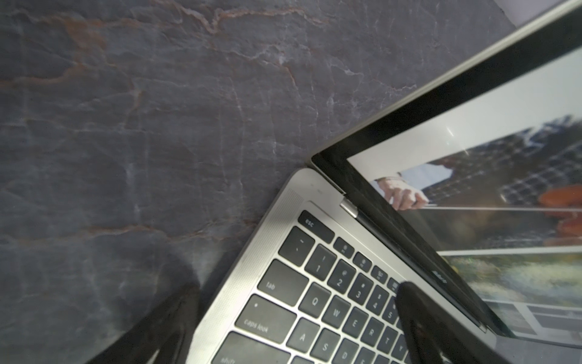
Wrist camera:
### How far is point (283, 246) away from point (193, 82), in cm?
8.5

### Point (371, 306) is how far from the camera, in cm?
13.9

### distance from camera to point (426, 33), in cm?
14.9

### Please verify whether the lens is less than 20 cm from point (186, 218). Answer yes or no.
Yes

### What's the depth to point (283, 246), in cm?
10.8

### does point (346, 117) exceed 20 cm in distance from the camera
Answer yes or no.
No

